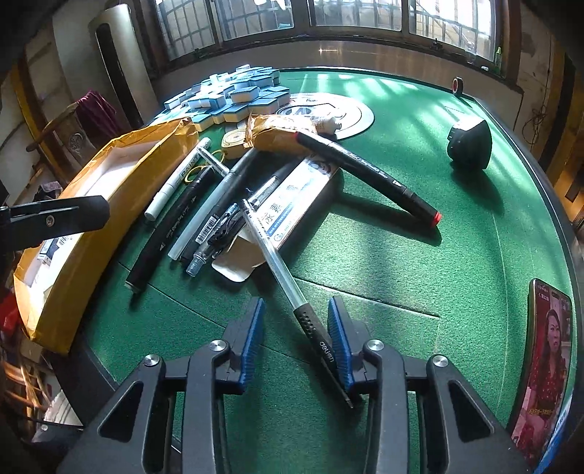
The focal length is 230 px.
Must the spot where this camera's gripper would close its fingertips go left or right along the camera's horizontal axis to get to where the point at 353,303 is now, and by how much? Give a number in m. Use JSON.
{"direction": "right", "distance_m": 0.036}

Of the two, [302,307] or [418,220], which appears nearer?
[302,307]

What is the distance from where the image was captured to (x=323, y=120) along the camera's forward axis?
23.4cm

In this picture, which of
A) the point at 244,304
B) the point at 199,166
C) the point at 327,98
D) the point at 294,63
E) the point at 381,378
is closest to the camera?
the point at 381,378

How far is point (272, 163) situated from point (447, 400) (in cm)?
23.1

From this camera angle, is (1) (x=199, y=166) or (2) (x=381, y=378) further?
(1) (x=199, y=166)

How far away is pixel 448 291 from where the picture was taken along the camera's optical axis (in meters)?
0.125

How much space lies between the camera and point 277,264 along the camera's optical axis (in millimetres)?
132

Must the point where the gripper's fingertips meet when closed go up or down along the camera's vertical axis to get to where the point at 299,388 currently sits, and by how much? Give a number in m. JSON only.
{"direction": "down", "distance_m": 0.041}

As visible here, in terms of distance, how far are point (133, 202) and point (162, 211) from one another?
3.5cm

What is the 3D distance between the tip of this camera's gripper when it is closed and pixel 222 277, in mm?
58

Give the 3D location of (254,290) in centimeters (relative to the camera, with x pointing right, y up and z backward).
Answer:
(-2.5, -2.8, -14.4)

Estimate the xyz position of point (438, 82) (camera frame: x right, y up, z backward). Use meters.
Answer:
(0.833, 0.939, -0.813)

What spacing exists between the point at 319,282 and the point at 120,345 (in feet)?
0.536

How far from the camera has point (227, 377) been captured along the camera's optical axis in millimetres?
66

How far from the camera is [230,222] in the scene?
161 mm

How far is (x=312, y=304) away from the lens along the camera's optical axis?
0.440 ft

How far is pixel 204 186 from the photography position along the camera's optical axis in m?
0.208

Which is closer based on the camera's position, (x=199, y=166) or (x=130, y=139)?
(x=199, y=166)

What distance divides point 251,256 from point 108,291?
0.149 m

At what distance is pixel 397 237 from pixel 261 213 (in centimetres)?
10.2

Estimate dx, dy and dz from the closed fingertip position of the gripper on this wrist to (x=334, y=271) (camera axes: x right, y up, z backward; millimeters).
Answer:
(26, 20, -16)

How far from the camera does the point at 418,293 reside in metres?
0.128

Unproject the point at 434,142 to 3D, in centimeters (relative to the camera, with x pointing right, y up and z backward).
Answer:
(19.0, 14.1, -23.3)

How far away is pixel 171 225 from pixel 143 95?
1914mm

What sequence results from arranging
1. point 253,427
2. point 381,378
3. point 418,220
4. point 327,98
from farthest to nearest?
point 327,98 > point 418,220 > point 253,427 > point 381,378

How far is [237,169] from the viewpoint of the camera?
20.1 centimetres
